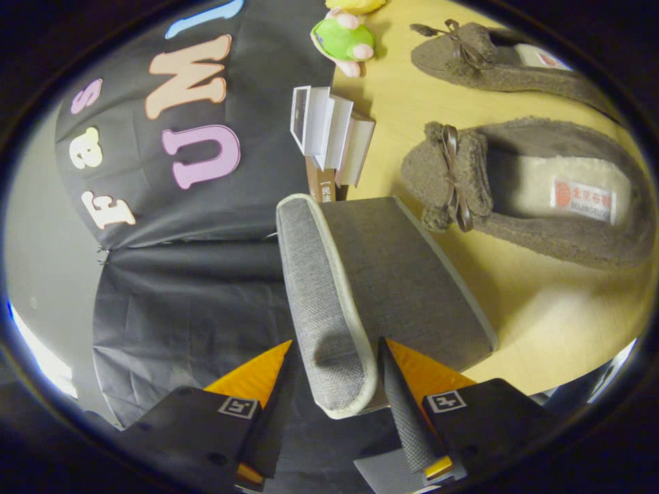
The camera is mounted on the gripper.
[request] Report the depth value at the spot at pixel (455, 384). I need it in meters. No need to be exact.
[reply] Roughly 0.07 meters from the viewpoint.
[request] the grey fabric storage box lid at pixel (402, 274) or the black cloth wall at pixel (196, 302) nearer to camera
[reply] The grey fabric storage box lid, by the look of it.
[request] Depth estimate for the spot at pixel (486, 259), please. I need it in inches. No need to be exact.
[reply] The depth is 7 inches.
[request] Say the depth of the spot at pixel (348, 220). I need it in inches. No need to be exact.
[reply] Somewhere near 10 inches.
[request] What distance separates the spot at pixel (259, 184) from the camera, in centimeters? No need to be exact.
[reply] About 96 centimeters.
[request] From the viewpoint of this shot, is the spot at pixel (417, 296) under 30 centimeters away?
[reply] yep
